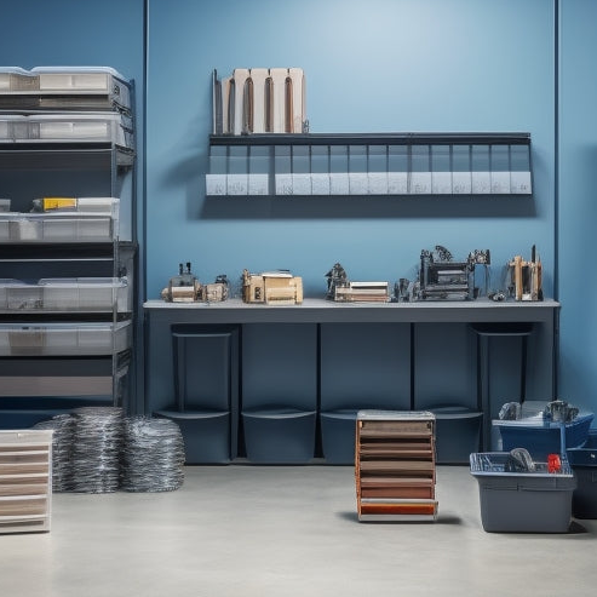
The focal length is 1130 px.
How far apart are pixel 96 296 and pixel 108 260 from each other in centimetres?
56

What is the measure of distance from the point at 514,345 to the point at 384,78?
2.04 m

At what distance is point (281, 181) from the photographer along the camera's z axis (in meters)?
7.52

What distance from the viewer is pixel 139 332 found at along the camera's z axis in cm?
783

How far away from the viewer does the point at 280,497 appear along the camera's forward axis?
6492 mm

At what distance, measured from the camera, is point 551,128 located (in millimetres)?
7665

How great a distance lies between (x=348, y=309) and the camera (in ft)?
23.3

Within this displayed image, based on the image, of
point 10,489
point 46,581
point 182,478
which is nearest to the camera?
point 46,581

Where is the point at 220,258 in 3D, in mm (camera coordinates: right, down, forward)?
(-532, -275, 7790)

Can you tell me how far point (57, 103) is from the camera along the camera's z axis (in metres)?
7.17

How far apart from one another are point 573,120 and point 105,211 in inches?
126

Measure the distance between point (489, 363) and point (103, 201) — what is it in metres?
2.75

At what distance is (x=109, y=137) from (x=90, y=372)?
1511 mm

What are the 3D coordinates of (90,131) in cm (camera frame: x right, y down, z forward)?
(-130, -105, 712)

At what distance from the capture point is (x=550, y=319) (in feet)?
23.7

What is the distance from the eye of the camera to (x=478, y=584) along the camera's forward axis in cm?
471

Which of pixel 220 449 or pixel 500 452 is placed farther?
pixel 220 449

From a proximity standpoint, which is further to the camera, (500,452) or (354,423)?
(354,423)

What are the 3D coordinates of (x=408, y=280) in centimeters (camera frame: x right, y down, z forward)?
(75, -12, 762)

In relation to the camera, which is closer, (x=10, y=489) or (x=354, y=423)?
(x=10, y=489)

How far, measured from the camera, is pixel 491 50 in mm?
7653

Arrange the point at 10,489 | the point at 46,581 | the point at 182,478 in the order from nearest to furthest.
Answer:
the point at 46,581
the point at 10,489
the point at 182,478

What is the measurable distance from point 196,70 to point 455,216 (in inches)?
80.1
